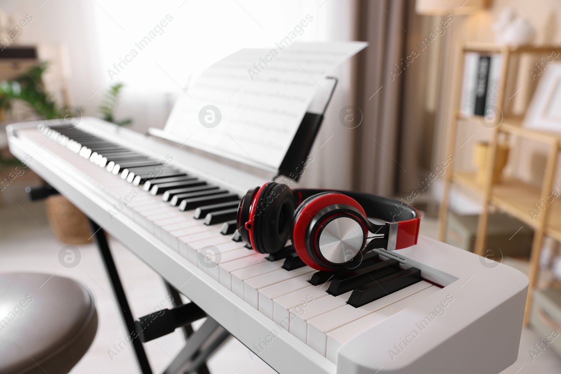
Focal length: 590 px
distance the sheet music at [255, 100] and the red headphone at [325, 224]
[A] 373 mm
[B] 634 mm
A

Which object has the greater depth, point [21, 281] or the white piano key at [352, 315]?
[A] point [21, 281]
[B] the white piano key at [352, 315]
A

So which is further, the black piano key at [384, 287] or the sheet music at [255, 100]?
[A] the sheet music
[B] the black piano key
A

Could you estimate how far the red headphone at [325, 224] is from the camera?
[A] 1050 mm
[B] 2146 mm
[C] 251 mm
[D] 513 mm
D

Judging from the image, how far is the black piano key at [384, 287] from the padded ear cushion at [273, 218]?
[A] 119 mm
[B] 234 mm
A

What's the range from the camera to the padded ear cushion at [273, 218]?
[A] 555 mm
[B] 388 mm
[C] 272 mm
A

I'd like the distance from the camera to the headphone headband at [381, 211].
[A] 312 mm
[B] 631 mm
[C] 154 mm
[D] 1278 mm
B

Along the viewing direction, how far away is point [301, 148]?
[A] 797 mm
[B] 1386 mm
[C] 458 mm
A

